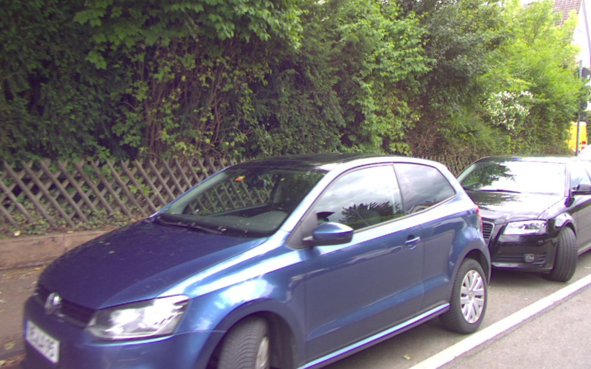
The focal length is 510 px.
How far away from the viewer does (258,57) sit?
7266 millimetres

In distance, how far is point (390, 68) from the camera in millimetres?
9732

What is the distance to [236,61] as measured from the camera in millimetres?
7041

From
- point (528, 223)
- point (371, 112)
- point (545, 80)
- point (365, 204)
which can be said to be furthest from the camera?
point (545, 80)

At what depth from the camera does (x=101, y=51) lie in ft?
19.5

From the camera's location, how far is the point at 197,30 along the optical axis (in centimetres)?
604

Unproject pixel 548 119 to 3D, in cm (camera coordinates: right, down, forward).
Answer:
(753, -194, 1645)

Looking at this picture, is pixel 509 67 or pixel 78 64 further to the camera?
pixel 509 67

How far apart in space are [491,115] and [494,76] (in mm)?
2372

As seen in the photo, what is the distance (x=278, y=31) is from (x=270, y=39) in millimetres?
329

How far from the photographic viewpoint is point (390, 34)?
391 inches

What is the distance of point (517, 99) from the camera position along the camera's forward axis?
14.7 meters

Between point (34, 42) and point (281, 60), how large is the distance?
3.72 meters

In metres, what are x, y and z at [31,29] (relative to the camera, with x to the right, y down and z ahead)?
(-2.77, -1.57, 4.90)

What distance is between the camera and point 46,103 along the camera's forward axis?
207 inches

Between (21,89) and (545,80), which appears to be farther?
(545,80)

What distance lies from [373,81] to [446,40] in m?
2.24

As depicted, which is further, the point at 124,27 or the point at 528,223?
the point at 528,223

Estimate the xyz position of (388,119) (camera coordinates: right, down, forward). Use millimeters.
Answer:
(1798, -1246, 10269)

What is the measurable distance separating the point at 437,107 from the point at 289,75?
4560mm

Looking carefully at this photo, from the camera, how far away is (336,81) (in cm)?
941

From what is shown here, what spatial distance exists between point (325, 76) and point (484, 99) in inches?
332

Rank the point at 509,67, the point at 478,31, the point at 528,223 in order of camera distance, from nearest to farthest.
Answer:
the point at 528,223 < the point at 478,31 < the point at 509,67
